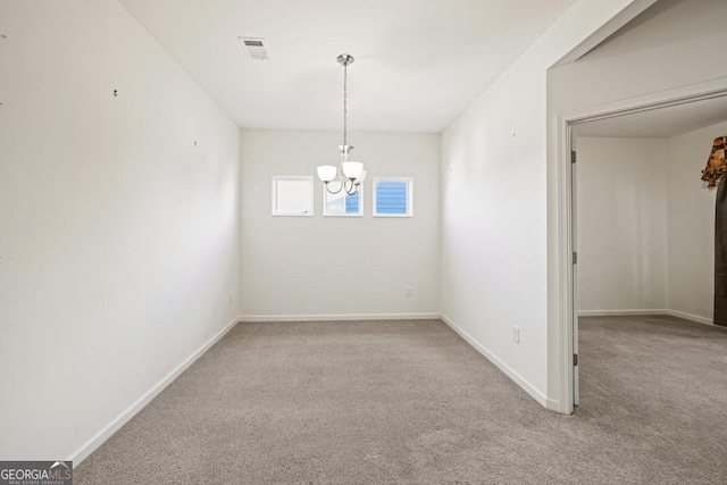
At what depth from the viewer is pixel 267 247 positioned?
4895mm

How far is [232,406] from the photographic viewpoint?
2.43 metres

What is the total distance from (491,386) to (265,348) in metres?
2.43

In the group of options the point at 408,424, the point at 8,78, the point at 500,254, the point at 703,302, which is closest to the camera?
the point at 8,78

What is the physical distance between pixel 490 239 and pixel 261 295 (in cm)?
334

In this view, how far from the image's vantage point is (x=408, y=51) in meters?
2.73

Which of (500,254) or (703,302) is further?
(703,302)

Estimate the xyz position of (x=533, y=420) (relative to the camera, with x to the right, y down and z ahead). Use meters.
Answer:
(1.17, 1.23, 2.24)

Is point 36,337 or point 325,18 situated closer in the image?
point 36,337

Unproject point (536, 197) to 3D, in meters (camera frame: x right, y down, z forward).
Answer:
(1.37, -0.36, 2.56)

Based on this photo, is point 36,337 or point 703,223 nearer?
point 36,337

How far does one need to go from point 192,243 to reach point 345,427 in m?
2.31

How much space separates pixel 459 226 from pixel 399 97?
180 cm

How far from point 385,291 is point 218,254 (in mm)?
2435

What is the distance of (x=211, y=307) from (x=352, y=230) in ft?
7.29

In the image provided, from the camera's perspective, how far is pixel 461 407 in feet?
7.95

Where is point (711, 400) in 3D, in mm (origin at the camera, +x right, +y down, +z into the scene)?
(2697, 1223, 2508)

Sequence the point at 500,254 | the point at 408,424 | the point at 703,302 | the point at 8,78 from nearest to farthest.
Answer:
the point at 8,78, the point at 408,424, the point at 500,254, the point at 703,302

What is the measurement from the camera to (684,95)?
1.95m

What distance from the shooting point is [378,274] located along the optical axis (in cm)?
500

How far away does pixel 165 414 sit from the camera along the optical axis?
2.31m

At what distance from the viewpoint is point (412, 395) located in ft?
8.53

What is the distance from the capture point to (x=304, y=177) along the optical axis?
196 inches
